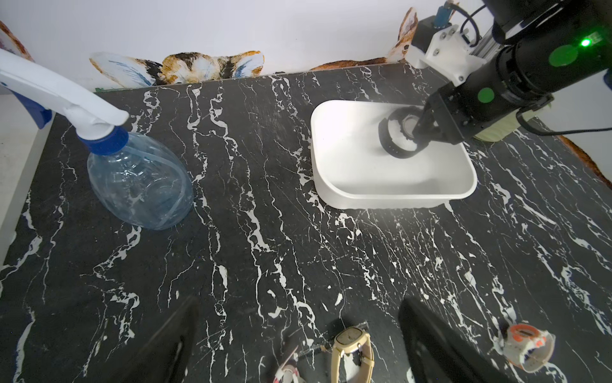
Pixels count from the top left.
Tell me whether the jaws would still fall short of the tan watch once pushed 5 cm along their axis. Write 1 for yes and 0 for no.
1
Work out whether, in its camera frame, the gripper shifts up or down to point straight at the tan watch.
down
what sideways move puts the gripper in line with the tan watch, in centimetres? Just the number. Positive means right.
5.7
